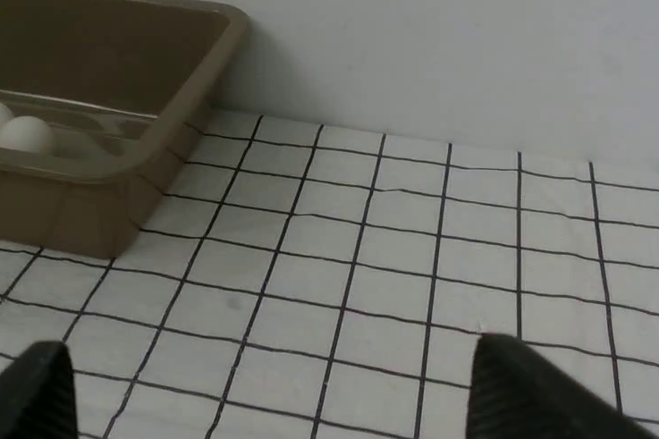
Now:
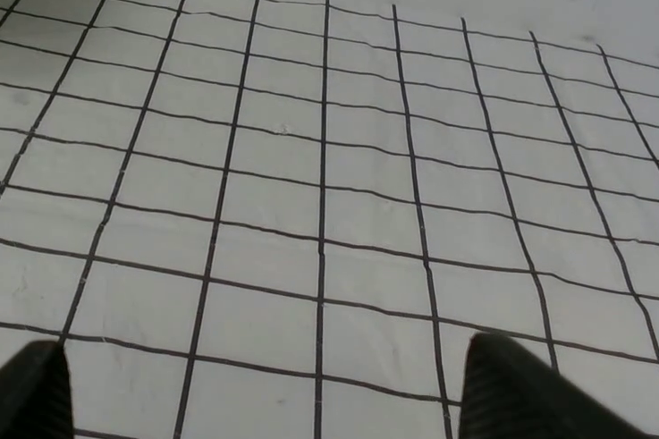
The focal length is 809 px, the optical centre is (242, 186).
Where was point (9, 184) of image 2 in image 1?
[227, 401]
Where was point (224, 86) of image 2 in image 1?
[418, 276]
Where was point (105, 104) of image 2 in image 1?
[307, 304]
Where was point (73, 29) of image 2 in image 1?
[276, 218]
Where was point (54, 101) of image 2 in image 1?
[262, 304]
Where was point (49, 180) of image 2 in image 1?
[261, 394]
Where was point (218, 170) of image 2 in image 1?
[415, 379]
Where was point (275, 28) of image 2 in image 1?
[467, 201]
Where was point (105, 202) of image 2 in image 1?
[311, 419]
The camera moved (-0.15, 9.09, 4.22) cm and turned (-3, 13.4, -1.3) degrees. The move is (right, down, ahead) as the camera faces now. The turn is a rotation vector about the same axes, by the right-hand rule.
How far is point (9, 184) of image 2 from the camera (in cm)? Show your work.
Same point in image 1: (227, 401)
Lens distortion: small
Corrected for the turn = (227, 401) rotated by (3, -13.4, 1.3) degrees = (30, 360)
Shift in y = 360 − 184 = 176 px
Pixels from centre = 360 − 186 = 174 px
Depth = (focal length × move down − pixels from centre × move ahead) / shift = (809 × 9.09 − 174 × 4.22) / 176 = (7353.81 − 734.28) / 176 = 6619.53 / 176 = 37.6 cm
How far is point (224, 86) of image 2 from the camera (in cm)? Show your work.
Same point in image 1: (418, 276)
Lens distortion: small
Corrected for the turn = (418, 276) rotated by (3, -13.4, 1.3) degrees = (224, 233)
Shift in y = 233 − 86 = 147 px
Pixels from centre = 233 − 186 = 47 px
Depth = (focal length × move down − pixels from centre × move ahead) / shift = (809 × 9.09 − 47 × 4.22) / 147 = (7353.81 − 198.34) / 147 = 7155.47 / 147 = 48.7 cm
